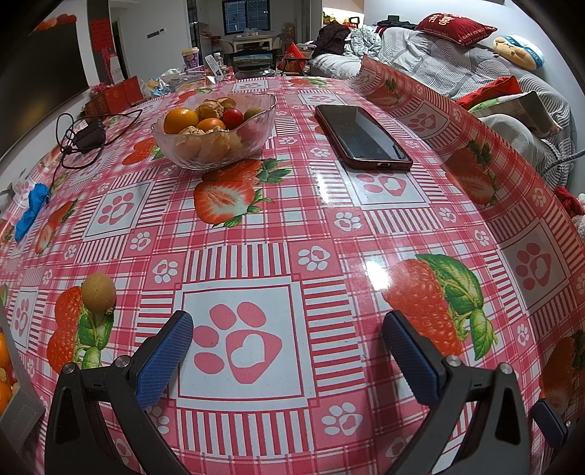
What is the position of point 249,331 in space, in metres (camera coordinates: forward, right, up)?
(0.110, -0.019, -0.042)

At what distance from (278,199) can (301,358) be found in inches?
4.45

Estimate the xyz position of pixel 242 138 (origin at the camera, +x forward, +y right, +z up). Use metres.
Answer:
(0.170, -0.037, 0.093)

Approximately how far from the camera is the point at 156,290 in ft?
0.402

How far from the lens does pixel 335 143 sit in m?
0.213

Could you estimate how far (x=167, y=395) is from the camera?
8.6 cm

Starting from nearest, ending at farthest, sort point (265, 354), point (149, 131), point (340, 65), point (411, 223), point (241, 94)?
point (265, 354), point (411, 223), point (241, 94), point (149, 131), point (340, 65)

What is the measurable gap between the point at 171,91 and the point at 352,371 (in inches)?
38.51

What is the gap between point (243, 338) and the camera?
0.353 feet

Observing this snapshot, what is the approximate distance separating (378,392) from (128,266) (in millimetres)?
176

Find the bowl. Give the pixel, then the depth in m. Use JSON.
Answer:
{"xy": [214, 155], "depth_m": 0.171}

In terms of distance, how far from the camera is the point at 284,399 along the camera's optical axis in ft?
0.294

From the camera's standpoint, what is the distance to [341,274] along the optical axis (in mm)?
129

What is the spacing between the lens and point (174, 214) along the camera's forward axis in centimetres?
16.1

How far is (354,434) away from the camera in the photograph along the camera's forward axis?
77 millimetres

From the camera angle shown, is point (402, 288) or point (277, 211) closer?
point (402, 288)

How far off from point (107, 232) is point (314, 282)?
180 mm

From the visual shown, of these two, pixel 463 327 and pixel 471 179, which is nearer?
pixel 463 327
